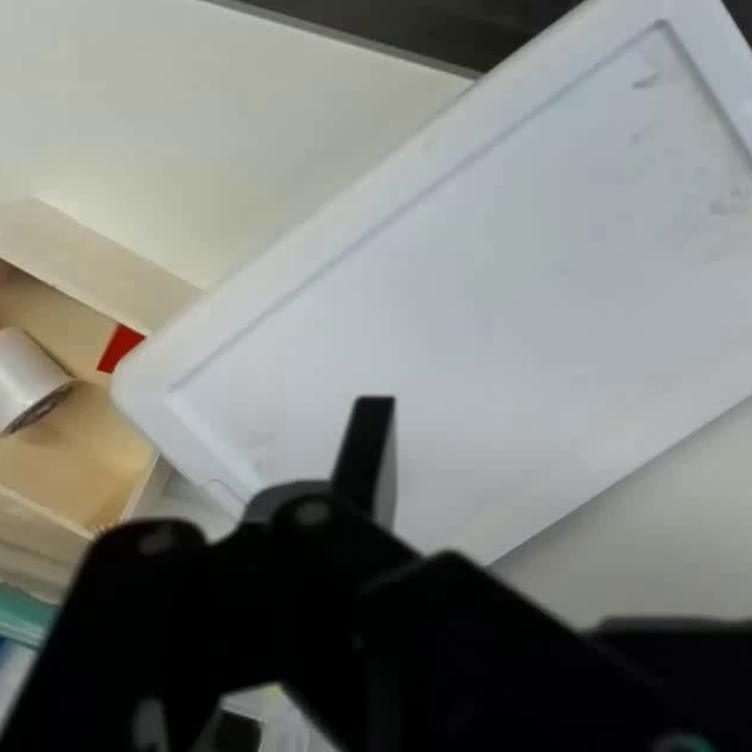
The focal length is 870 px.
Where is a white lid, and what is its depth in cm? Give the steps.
Position in the image: (503, 280)
Endpoints: (388, 158), (612, 484)
Span in the image = sqrt((612 - 388)**2 + (484 - 158)**2) = 396 px
Actual span ~ 20.0 cm
Depth = focal length * actual span / span in the image = 870 * 20.0 / 396 = 43.9 cm
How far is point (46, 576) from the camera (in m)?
0.536
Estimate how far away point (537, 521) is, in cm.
45.2
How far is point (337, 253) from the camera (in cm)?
39.5
